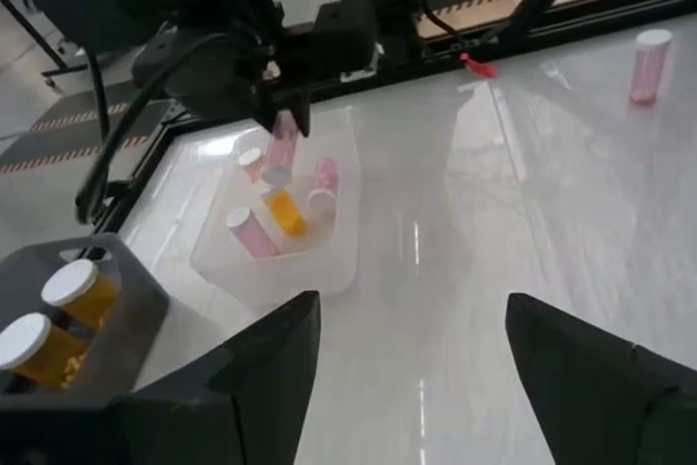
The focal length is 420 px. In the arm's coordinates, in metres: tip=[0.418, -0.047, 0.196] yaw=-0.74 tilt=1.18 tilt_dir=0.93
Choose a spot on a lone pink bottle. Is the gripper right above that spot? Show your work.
Lone pink bottle: at (649, 65)
Going straight down, the gripper lands: below the image
Gap right in the image ≈ 0.214 m
Gap up in the image ≈ 0.307 m
Image right, in the arm's axes = (cos(yaw), sin(yaw)) = (cos(-0.74), sin(-0.74)) = (0.738, -0.674)
Image up, in the arm's axes = (-sin(yaw), cos(yaw)) = (0.674, 0.738)
Move = gap right × image right + gap up × image up = 0.214 × (0.738, -0.674) + 0.307 × (0.674, 0.738) = (0.365, 0.082) m
New position = tip + move = (0.418, -0.047) + (0.365, 0.082) = (0.783, 0.035) m
Length of the move = √(0.365² + 0.082²) = 0.374 m
Lined up (within 0.02 m)? 0.374 ≥ 0.02, so no
